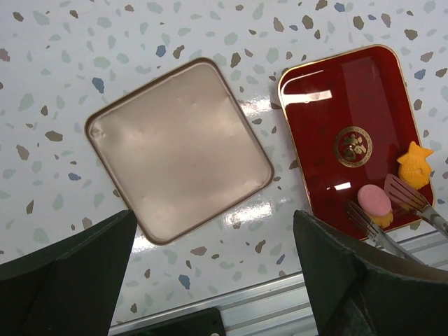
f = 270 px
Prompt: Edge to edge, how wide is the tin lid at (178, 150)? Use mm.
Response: 186 millimeters

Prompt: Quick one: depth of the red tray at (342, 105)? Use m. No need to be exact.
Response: 0.36 meters

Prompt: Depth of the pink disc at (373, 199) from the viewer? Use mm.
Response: 352 millimeters

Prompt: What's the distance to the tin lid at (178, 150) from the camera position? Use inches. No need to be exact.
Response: 14 inches

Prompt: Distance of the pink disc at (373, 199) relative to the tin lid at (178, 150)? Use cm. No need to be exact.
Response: 26 centimeters

